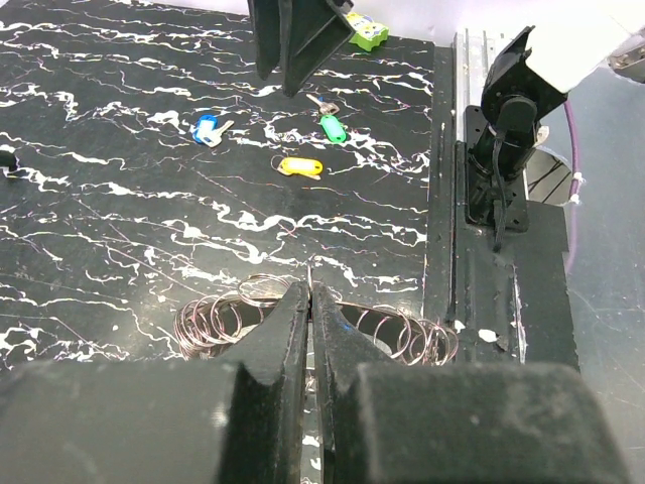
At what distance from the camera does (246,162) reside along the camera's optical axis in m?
0.484

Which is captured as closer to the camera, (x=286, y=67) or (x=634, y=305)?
(x=286, y=67)

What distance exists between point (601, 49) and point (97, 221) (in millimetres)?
513

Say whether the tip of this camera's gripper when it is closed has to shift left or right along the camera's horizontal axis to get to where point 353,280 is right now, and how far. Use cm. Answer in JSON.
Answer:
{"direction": "right", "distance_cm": 4.1}

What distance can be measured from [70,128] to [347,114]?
361mm

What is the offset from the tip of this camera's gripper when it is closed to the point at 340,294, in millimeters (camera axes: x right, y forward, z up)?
(27, 249, -32)

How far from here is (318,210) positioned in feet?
1.483

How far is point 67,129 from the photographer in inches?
19.74

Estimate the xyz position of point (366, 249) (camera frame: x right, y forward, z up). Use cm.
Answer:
(5.5, 42.8, -0.5)

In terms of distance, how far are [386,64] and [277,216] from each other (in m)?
0.322

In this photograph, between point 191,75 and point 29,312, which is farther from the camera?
point 191,75

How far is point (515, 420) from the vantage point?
31 millimetres

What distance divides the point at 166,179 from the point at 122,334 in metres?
0.187

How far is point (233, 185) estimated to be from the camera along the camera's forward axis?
465mm

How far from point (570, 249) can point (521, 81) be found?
7.74 inches

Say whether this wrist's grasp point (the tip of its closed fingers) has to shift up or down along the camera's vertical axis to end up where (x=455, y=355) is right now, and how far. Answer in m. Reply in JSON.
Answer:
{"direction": "down", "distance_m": 0.086}

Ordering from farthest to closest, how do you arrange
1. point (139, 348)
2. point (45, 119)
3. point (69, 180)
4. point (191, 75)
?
1. point (191, 75)
2. point (45, 119)
3. point (69, 180)
4. point (139, 348)

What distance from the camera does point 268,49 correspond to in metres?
0.389

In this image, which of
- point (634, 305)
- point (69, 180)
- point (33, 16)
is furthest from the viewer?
point (33, 16)

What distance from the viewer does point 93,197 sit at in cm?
44.9

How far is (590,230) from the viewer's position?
45.4cm

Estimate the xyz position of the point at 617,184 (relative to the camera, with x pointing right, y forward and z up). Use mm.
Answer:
(382, 492, 77)

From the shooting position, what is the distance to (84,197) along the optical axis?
448 millimetres

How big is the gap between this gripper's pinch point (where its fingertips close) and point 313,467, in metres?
0.237

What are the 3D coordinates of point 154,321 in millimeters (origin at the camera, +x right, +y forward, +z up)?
(-154, 378, -73)

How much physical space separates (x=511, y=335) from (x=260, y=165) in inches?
13.14

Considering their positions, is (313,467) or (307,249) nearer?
(313,467)
